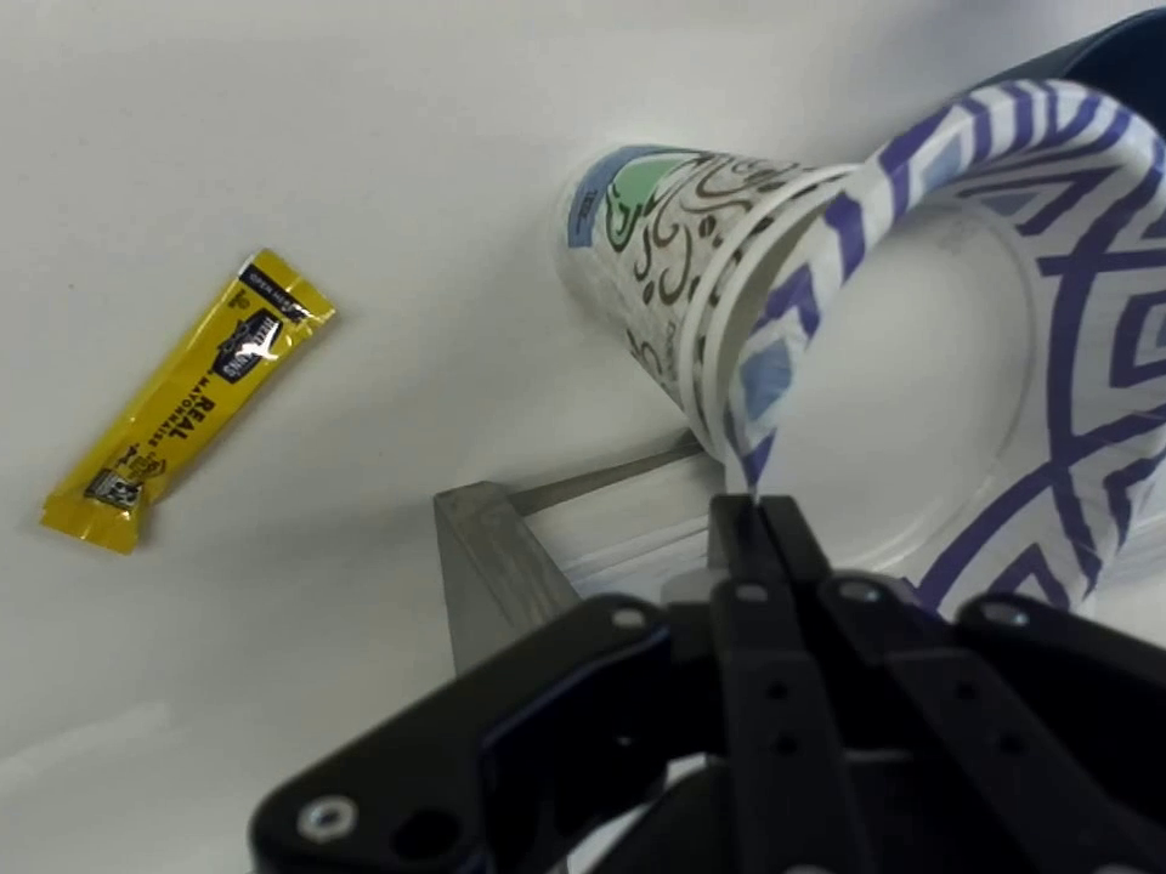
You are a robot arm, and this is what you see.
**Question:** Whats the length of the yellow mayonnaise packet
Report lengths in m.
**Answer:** 0.110 m

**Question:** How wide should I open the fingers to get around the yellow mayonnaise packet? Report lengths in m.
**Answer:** 0.027 m

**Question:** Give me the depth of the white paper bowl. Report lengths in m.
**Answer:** 0.233 m

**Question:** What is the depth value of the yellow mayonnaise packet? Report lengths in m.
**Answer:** 0.278 m

